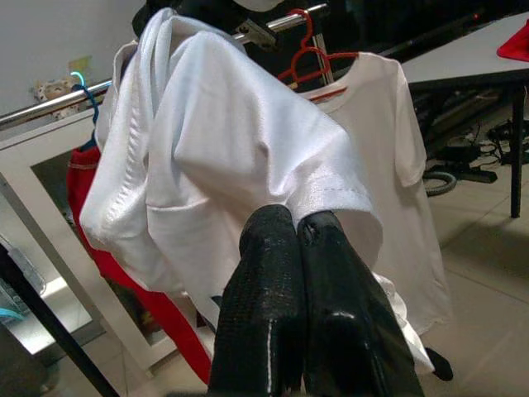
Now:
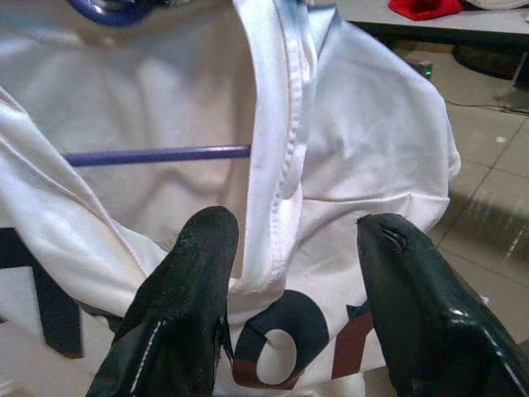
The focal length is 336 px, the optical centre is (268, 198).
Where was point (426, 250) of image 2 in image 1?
on the gripper
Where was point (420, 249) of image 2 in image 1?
on the gripper
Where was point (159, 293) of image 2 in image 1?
on the gripper
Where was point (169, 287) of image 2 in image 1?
on the gripper
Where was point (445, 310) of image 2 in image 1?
on the gripper
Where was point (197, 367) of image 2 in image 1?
on the gripper
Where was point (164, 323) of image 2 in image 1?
on the gripper
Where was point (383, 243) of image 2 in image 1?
on the gripper
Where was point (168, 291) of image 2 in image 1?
on the gripper
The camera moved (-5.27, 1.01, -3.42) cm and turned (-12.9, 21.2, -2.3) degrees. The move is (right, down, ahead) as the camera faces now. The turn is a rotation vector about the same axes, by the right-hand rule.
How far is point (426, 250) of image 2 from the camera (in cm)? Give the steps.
Match in image 1: it moves with the camera, so can't triangulate
Estimated depth ≈ 7.2 cm
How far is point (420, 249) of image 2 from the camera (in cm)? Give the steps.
Match in image 1: it moves with the camera, so can't triangulate
Estimated depth ≈ 7.2 cm
